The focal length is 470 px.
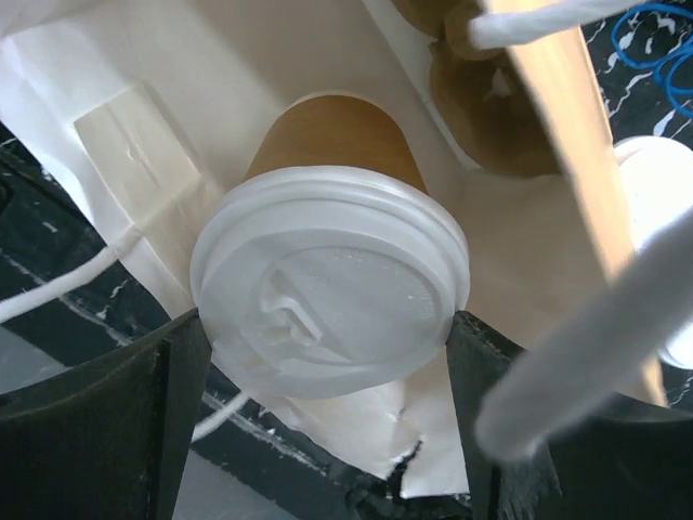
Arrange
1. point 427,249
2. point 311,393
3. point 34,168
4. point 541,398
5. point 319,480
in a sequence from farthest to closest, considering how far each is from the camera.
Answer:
point 319,480, point 34,168, point 311,393, point 427,249, point 541,398

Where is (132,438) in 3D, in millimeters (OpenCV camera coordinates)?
(-42, 35, 93)

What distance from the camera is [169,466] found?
111 mm

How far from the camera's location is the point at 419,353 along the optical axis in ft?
0.48

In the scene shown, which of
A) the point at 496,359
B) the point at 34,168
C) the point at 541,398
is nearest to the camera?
the point at 541,398

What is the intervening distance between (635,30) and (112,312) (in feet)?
1.61

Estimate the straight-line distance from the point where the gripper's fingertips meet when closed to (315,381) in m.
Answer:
0.02

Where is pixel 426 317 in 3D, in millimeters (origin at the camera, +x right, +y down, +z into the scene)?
(24, 17, 138)

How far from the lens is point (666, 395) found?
0.43 meters

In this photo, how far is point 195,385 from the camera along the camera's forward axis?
13.0 cm

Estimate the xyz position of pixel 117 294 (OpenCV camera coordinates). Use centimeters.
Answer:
(-19.8, 3.0, 40.6)

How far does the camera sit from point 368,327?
5.55 inches

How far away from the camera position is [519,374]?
0.09 m

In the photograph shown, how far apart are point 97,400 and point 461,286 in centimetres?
9.7

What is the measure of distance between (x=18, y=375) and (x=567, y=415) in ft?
1.58

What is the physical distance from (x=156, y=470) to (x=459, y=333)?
0.08 metres

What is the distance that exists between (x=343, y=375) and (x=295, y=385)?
0.02 meters

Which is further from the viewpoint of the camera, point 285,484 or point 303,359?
point 285,484

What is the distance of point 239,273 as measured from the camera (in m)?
0.13

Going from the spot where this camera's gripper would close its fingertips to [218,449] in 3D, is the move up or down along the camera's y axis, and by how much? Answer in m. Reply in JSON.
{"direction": "down", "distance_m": 0.156}

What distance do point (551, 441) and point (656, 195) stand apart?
284mm

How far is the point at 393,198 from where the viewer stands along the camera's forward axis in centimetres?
12.2

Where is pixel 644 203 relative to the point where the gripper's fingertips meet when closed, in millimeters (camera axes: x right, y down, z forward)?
(196, -55, 145)

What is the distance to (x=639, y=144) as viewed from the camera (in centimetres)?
29.1

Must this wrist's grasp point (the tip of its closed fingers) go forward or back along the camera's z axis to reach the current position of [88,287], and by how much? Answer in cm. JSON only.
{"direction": "forward", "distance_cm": 25.5}

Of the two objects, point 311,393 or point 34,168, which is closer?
point 311,393

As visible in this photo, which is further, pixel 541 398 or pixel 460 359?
pixel 460 359
